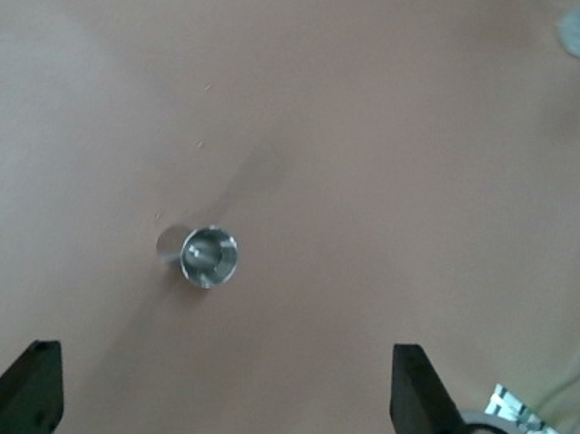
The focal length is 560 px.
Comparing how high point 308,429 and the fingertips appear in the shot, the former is lower.
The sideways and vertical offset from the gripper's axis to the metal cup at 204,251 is 1.6in to the left and 2.1in down.
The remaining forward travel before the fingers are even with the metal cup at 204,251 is 11.5in.
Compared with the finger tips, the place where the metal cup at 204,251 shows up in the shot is higher.
